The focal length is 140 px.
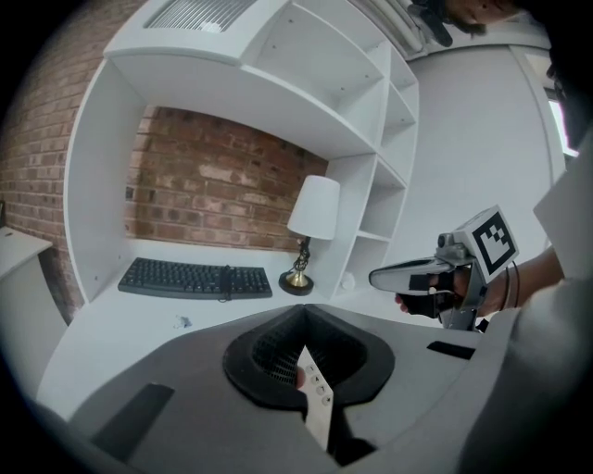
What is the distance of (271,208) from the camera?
575 millimetres

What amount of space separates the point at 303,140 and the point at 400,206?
48.2cm

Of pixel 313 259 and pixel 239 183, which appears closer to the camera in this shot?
pixel 239 183

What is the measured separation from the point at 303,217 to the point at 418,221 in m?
0.690

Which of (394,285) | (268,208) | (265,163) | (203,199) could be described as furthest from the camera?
(268,208)

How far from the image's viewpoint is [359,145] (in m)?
0.354

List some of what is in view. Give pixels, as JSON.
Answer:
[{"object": "keypad", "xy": [317, 397]}]

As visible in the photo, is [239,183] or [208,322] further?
[239,183]

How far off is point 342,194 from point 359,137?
0.196 meters

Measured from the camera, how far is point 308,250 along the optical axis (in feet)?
1.560

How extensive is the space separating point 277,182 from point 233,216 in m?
0.219

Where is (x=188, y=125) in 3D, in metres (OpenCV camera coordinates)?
(-0.373, -0.376, 0.326)

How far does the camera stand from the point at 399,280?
0.143 meters

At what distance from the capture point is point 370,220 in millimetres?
650

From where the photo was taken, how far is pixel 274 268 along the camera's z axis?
0.543 meters

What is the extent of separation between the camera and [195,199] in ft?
1.395

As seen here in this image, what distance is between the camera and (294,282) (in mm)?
471

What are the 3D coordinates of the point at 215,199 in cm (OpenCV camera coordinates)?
(-30.4, -13.5, 45.9)
